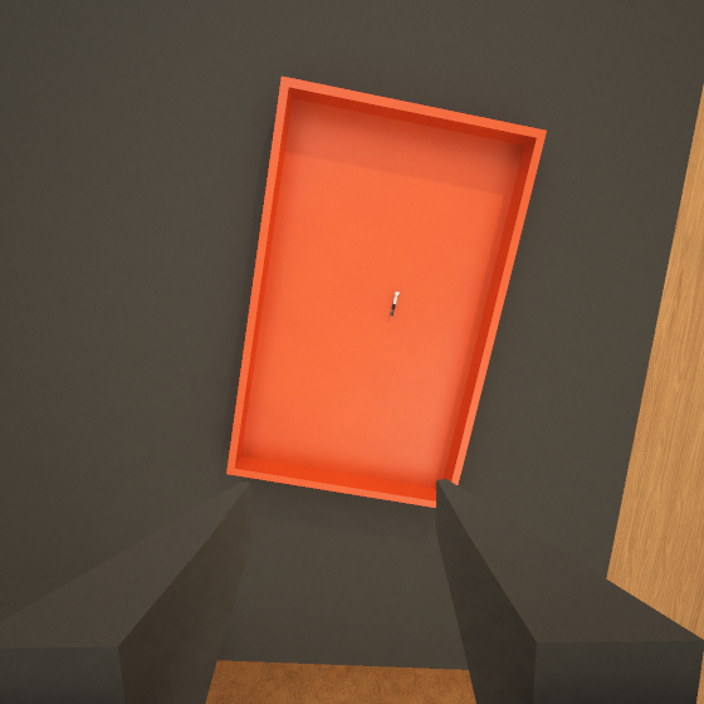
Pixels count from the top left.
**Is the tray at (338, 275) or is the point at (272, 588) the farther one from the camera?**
The point at (272, 588)

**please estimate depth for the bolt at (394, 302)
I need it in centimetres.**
35.5 centimetres

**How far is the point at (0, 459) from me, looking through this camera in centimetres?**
38.5 centimetres

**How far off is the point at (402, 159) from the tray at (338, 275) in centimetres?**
9.7 centimetres

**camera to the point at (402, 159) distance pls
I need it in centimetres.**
33.7 centimetres

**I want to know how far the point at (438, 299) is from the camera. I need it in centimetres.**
35.8 centimetres

